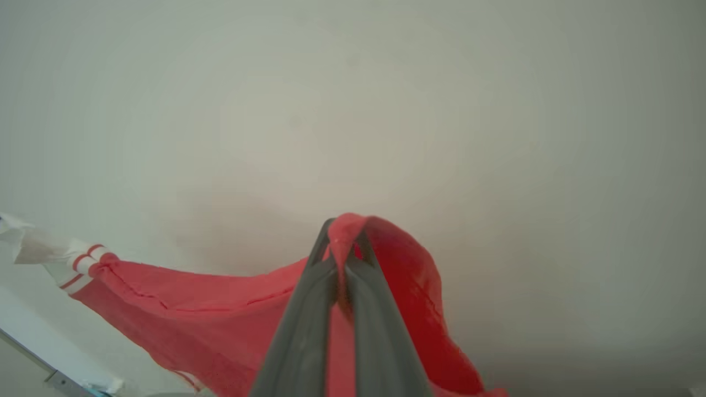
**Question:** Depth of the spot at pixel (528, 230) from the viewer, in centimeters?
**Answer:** About 25 centimeters.

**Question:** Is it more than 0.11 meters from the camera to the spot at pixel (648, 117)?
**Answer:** Yes

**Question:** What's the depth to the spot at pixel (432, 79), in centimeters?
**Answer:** It's about 22 centimeters away.

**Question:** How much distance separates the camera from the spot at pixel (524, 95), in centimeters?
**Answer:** Depth: 20 centimeters.

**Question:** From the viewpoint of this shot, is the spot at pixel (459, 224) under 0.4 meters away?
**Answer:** Yes

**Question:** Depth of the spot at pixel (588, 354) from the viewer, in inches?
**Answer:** The camera is 11 inches from the spot at pixel (588, 354).

